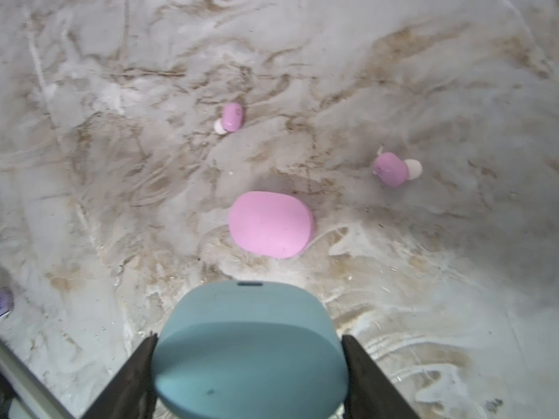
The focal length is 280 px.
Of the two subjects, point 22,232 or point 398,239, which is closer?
point 398,239

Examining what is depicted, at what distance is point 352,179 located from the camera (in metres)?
0.202

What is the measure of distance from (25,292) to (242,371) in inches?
13.94

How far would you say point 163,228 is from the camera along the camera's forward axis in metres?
0.246

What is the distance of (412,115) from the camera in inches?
7.59

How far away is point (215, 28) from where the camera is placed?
0.236 meters

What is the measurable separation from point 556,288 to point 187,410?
0.197 meters

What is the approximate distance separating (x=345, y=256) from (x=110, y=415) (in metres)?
0.163

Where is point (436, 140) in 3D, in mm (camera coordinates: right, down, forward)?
(98, -42, 189)

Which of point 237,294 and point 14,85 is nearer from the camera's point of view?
point 237,294

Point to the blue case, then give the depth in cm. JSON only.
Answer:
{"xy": [251, 360], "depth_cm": 8.2}

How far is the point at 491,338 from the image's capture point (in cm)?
18.0

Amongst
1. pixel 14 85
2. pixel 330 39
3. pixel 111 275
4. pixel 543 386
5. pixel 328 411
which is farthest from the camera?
pixel 14 85

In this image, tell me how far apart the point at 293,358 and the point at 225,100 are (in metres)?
0.201

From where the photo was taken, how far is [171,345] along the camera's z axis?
0.265 feet

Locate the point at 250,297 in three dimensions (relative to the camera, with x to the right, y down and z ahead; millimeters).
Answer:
(-10, 26, 91)

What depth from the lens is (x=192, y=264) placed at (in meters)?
0.237

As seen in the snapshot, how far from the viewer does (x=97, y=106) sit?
27.4 cm
